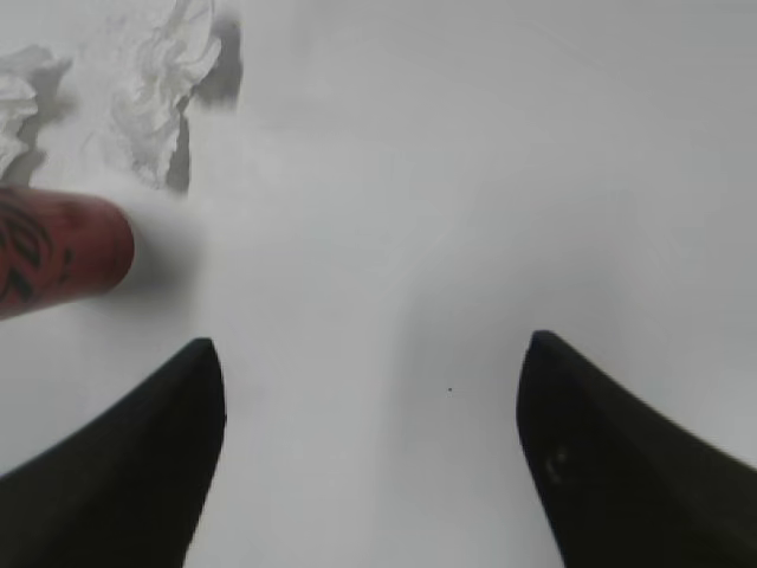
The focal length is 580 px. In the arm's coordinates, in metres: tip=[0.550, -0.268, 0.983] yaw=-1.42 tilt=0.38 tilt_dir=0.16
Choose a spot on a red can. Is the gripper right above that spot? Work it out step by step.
Red can: at (53, 253)
Spot straight below the gripper: (369, 294)
Error right in the picture ≈ -0.122 m
Error up in the picture ≈ 0.025 m
Picture right, in the arm's axes = (cos(yaw), sin(yaw)) = (cos(-1.42), sin(-1.42)) = (0.150, -0.989)
Picture up, in the arm's axes = (-sin(yaw), cos(yaw)) = (0.989, 0.150)
Move = error right × picture right + error up × picture up = -0.122 × (0.150, -0.989) + 0.025 × (0.989, 0.150) = (0.006, 0.124) m
New position = tip + move = (0.550, -0.268) + (0.006, 0.124) = (0.556, -0.144) m
Distance to move = √(0.006² + 0.124²) = 0.124 m
Lined up (within 0.02 m)? 0.124 ≥ 0.02, so no
